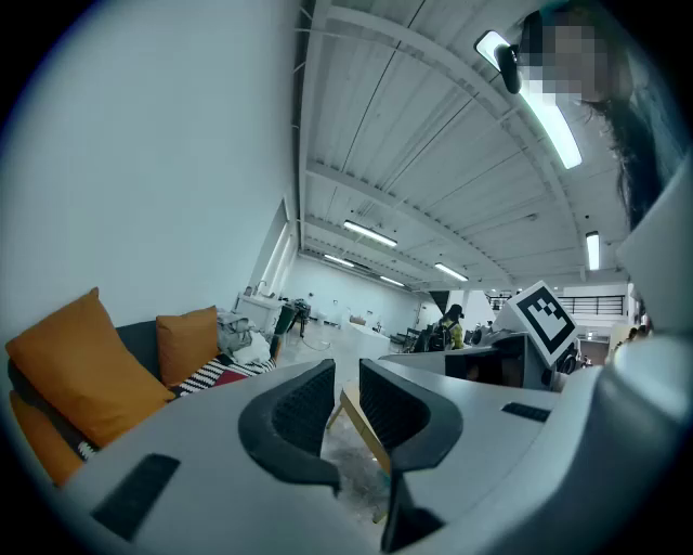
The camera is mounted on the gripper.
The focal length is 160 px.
Work out how far point x=331, y=325 is from the camera's viewpoint. Answer in meters.
4.42 m
Could you estimate how far point x=284, y=132 is from the camera, in meters?
1.32 m
Point x=219, y=196 or point x=422, y=259: which one is farther away from the camera?
point x=422, y=259
Figure out whether point x=322, y=269 or point x=245, y=339 is nearer the camera.
point x=245, y=339
What's the z-distance of point x=221, y=227 from the camera, in meters?
1.04 m
How far is point x=322, y=269 away from point x=219, y=196, in meters?
3.73 m
Work out how far point x=331, y=325 is from point x=422, y=259. Answer in meters.
3.06 m
